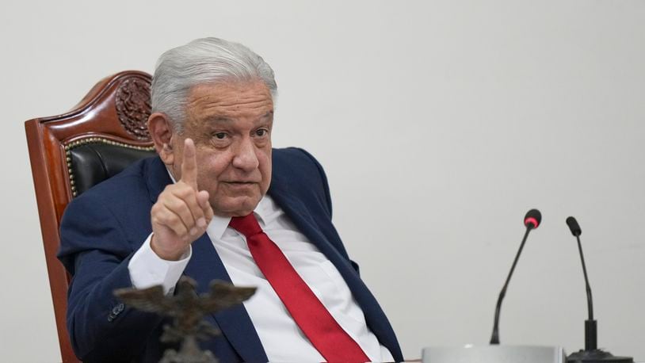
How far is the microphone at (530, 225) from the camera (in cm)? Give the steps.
Edge pixels: (536, 209), (490, 344)
Actual size across the view ≈ 19.3 cm
Size in pixels = √((536 - 490)² + (344 - 209)²) = 143 px
Focal length ≈ 3510 px
Distance from the camera = focal length × actual size / size in pixels = 3510 × 19.3 / 143 = 473.7 cm
